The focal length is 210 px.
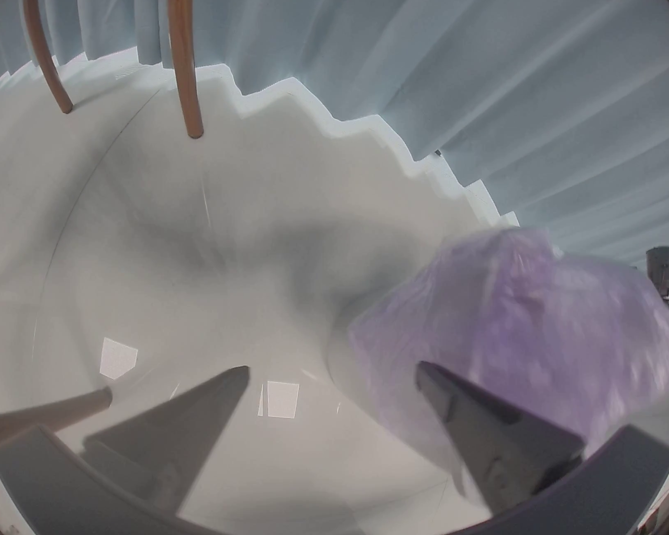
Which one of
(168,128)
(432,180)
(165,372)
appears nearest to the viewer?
(165,372)

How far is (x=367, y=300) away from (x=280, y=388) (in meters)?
0.189

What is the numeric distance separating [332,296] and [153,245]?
0.266 m

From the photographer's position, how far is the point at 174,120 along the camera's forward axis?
26.5cm

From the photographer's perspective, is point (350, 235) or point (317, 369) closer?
point (317, 369)

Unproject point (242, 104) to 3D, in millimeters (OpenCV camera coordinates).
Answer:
(-176, -312, 324)

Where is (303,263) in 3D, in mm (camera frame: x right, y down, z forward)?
(-45, -6, 314)

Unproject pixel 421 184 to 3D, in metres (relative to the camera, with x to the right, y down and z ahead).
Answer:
(0.211, -0.201, 0.476)

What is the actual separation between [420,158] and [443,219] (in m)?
0.156

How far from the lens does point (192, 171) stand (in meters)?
0.269

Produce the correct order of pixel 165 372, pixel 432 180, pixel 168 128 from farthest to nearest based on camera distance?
pixel 432 180 > pixel 168 128 > pixel 165 372

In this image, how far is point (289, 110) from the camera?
36.5 cm

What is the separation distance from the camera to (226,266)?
0.267m

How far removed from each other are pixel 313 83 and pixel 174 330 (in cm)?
50.0

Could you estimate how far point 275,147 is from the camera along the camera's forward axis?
1.103 feet

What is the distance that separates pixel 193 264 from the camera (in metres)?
0.249

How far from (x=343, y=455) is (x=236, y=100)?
64.4cm

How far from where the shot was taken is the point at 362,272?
1.169ft

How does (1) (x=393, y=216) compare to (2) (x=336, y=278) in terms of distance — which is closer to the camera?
(2) (x=336, y=278)

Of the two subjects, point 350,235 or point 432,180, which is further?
point 432,180

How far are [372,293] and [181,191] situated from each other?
1.110 feet

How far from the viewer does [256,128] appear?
32.8cm

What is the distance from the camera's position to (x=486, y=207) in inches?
22.52
